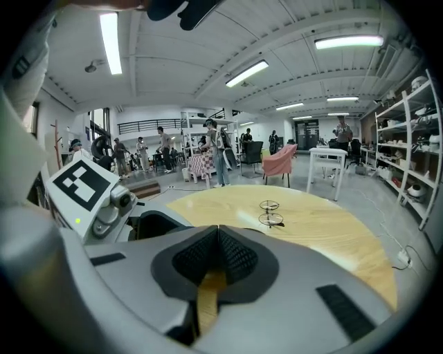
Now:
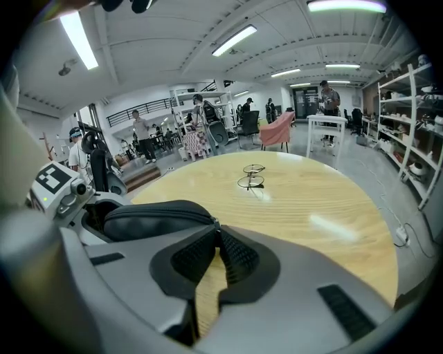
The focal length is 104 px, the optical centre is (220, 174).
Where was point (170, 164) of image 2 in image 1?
[171, 182]
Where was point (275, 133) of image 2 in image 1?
[277, 164]
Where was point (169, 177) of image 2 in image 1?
[179, 201]
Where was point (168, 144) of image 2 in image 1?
[172, 162]
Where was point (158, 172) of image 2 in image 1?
[158, 188]
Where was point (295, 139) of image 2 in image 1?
[296, 170]
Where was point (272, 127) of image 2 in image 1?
[275, 158]
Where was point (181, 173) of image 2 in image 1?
[194, 201]
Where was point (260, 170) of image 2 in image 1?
[275, 206]
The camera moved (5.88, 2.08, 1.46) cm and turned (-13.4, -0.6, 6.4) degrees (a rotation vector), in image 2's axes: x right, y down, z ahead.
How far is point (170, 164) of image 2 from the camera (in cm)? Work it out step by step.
In image 1: (171, 182)
Lens distortion: small
With the camera's turn undone = (171, 182) rotated by (13.4, 0.6, -6.4) degrees = (172, 163)
Shift in x = 172 - 170 = 2 px, too small to triangulate
Estimated depth ≈ 310.8 cm
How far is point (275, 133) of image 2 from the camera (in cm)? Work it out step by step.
In image 1: (277, 164)
Lens distortion: too large to triangulate
Estimated depth ≈ 177.3 cm
